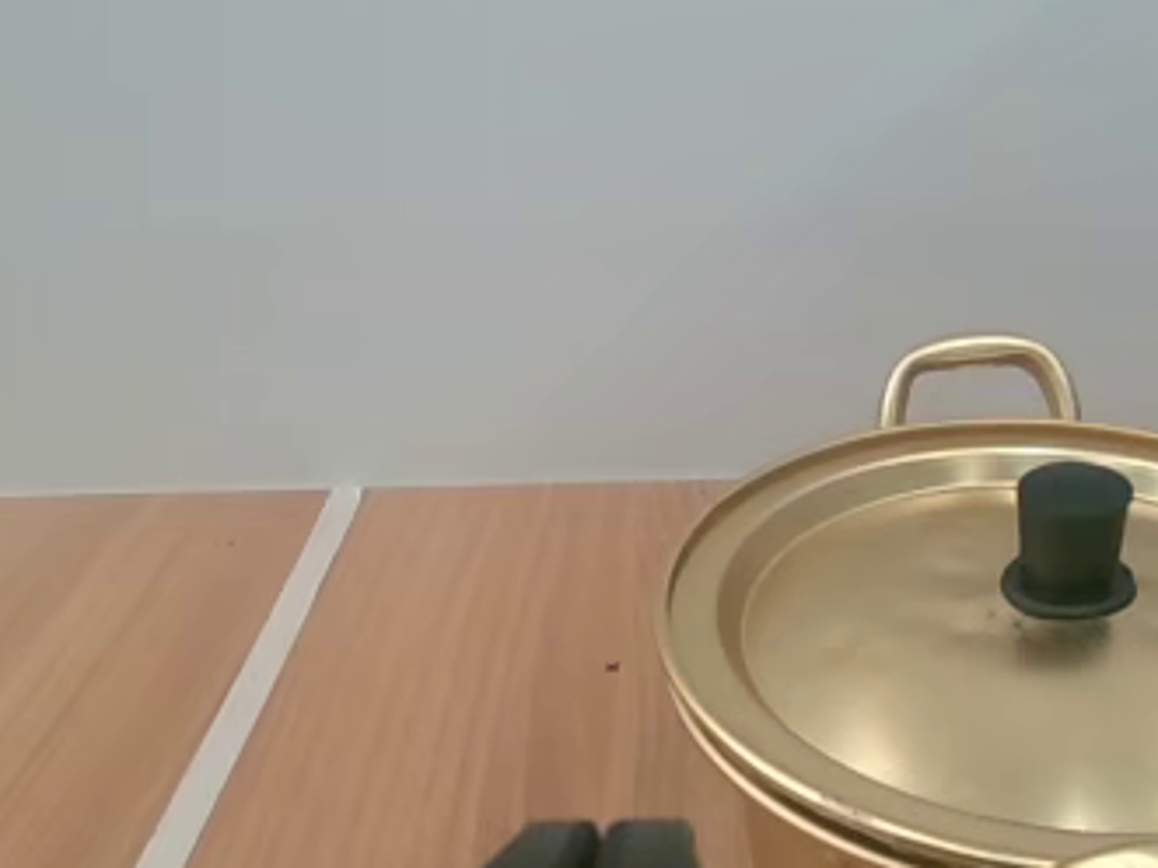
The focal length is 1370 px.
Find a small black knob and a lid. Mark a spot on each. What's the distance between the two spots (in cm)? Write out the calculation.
Small black knob: pixel (1068, 575), depth ≈ 27.2 cm
Lid: pixel (991, 642), depth ≈ 26.8 cm
Difference across the image ≈ 2.1 cm
Depth difference = 27.2 − 26.8 = 0.4 cm
Straight-line distance = √(difference across the image² + depth difference²) = √(2.1² + 0.4²) = 2.1 cm
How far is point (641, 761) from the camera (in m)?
0.360
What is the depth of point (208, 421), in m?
0.482
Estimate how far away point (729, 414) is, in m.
0.484
